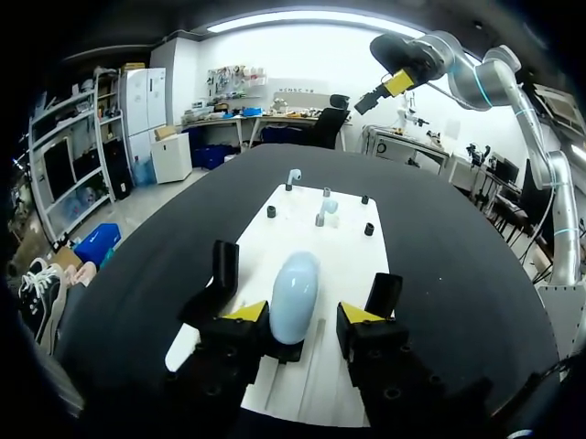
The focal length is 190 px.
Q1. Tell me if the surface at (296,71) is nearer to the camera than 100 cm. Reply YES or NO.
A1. NO.

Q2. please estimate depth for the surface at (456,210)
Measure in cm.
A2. 34.3

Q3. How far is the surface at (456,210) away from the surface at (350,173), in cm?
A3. 26.9

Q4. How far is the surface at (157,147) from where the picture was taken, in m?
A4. 1.741

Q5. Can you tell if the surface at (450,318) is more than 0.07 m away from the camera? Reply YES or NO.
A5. YES.

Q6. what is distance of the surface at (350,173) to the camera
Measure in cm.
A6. 42.4

